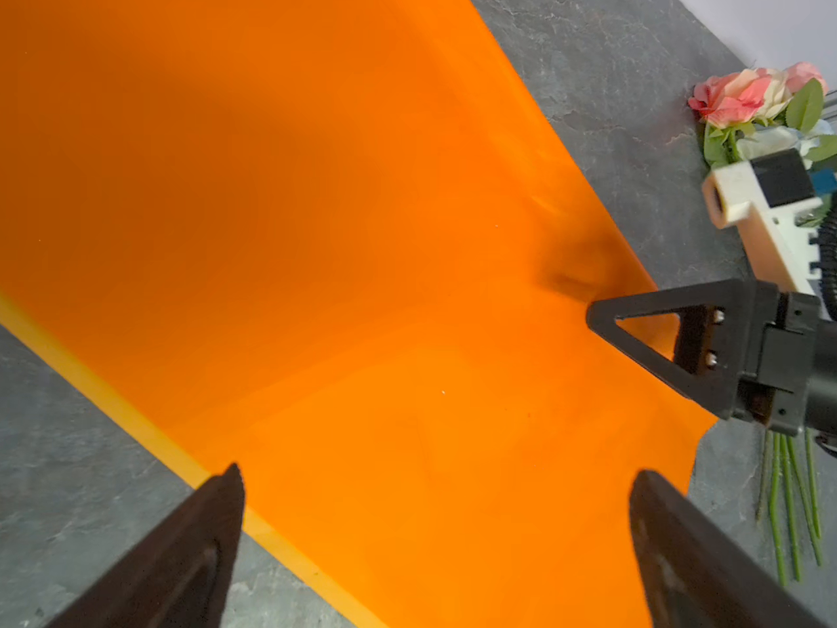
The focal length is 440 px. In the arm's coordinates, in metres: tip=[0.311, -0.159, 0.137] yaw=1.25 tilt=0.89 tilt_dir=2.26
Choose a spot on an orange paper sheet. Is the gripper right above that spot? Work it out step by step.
Orange paper sheet: pixel (164, 89)
Where the gripper would land: (260, 438)
Offset right in the picture ≈ -0.055 m
Offset up in the picture ≈ 0.139 m
Picture right, in the arm's axes = (cos(yaw), sin(yaw)) = (cos(1.25), sin(1.25)) = (0.315, 0.949)
Picture up, in the arm's axes = (-sin(yaw), cos(yaw)) = (-0.949, 0.315)
Move = offset right × picture right + offset up × picture up = -0.055 × (0.315, 0.949) + 0.139 × (-0.949, 0.315) = (-0.149, -0.008) m
Goal = tip + move = (0.311, -0.159) + (-0.149, -0.008) = (0.162, -0.167) m
Distance to move = √((-0.149)² + (-0.008)²) = 0.149 m
Lined up (within 0.02 m)? 0.149 ≥ 0.02, so no
